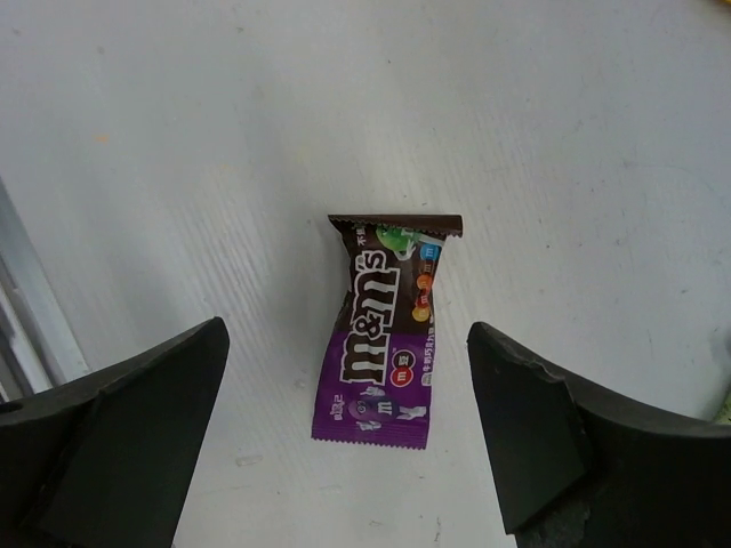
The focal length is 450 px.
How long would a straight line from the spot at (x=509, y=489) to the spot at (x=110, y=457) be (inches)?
3.5 in
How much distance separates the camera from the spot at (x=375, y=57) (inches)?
8.5 in
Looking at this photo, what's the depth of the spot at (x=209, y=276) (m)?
0.226 m
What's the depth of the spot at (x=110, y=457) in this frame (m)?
0.083 m
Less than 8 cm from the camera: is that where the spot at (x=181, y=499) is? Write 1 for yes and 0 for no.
0
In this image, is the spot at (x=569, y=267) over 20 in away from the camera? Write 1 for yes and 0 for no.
0
